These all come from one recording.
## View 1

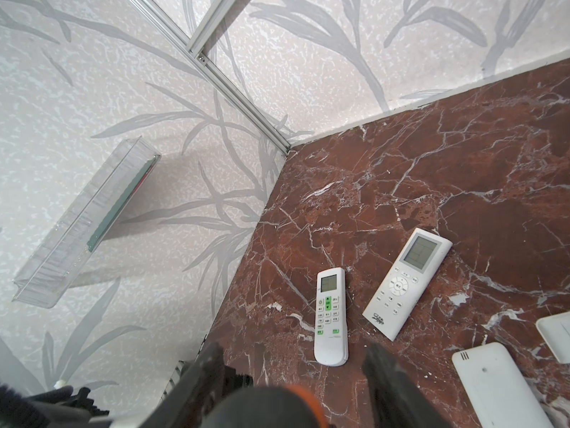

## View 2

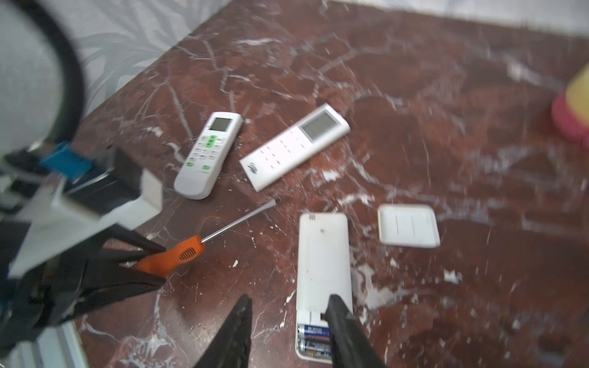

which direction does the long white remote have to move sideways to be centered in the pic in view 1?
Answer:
left
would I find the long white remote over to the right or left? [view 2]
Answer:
left
